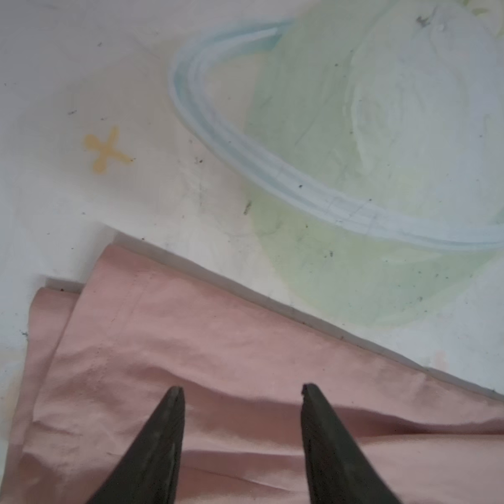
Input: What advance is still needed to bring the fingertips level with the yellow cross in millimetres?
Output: 91 mm.
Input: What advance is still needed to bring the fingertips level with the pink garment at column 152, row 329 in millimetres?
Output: 63 mm.
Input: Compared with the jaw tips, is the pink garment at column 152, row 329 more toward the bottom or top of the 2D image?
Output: Top.
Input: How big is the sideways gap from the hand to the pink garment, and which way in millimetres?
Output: Left by 51 mm.
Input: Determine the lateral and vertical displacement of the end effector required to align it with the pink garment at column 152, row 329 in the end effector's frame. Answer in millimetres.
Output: Left by 51 mm and down by 26 mm.
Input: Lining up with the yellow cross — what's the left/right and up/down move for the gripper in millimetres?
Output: Left by 76 mm and up by 65 mm.
